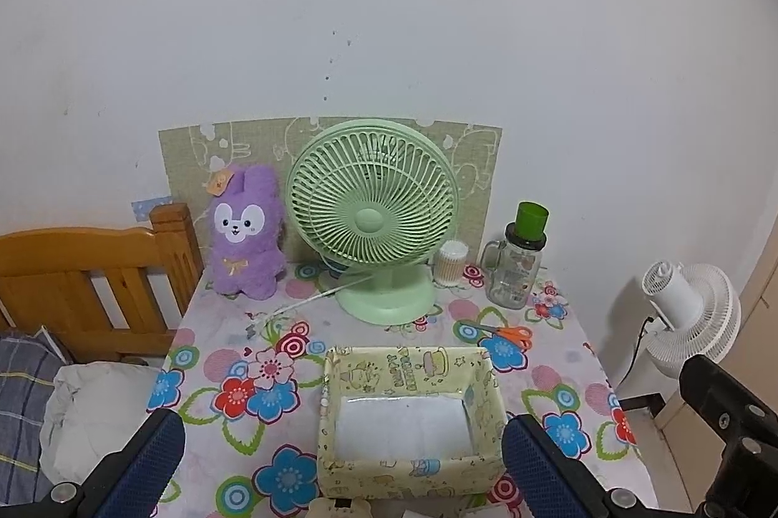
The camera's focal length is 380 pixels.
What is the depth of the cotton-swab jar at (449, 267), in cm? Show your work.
Actual span ≈ 8.9 cm
Edges: (446, 286), (454, 239)
Span in pixels = √((454 - 446)² + (286 - 239)²) = 48 px
Distance = focal length × actual span / span in pixels = 380 × 8.9 / 48 = 70.5 cm
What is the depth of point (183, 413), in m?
0.489
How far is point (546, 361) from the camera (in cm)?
55.2
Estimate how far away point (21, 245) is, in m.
0.660
